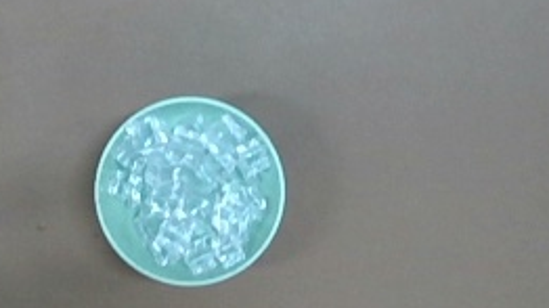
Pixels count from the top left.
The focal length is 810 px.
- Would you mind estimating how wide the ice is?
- approx. 10.8 cm
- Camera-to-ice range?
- approx. 58.9 cm
